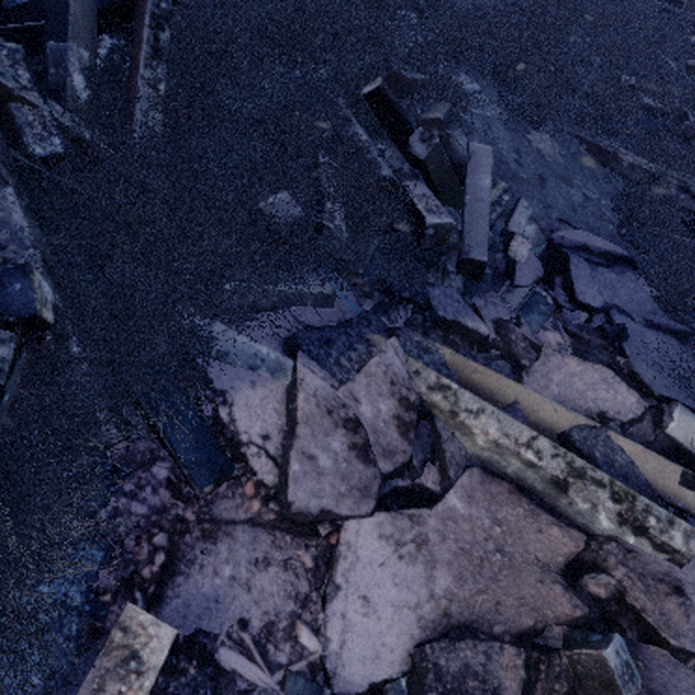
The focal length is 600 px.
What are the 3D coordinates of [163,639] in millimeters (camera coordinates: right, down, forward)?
(-667, 1042, 2082)

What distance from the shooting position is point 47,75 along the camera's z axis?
3.17m

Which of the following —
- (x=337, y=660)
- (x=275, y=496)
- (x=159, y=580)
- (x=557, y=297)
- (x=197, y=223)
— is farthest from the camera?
(x=557, y=297)

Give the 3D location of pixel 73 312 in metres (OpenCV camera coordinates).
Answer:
(-1.18, -0.15, 2.42)

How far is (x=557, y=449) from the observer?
3199 millimetres

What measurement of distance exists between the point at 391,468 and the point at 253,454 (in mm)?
696

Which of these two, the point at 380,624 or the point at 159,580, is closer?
the point at 159,580

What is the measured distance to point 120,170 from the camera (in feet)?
9.98

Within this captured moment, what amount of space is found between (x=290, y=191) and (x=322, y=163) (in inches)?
15.6

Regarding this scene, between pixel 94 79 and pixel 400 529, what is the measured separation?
299cm

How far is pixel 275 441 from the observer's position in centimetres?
277

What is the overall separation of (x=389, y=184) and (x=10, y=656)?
319 centimetres

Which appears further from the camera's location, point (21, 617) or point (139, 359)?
point (139, 359)

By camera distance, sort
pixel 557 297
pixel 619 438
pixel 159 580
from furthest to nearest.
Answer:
pixel 557 297, pixel 619 438, pixel 159 580

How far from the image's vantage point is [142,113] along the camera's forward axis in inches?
127

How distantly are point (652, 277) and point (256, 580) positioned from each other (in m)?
4.47

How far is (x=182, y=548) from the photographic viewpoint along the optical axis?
238cm

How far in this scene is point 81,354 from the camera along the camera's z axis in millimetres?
2408

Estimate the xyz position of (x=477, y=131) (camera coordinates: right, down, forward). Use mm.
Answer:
(1215, -2107, 5991)

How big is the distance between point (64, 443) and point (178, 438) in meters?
0.44

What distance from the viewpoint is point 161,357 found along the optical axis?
255 centimetres

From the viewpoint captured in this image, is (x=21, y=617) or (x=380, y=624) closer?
(x=21, y=617)

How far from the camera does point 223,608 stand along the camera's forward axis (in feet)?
7.76
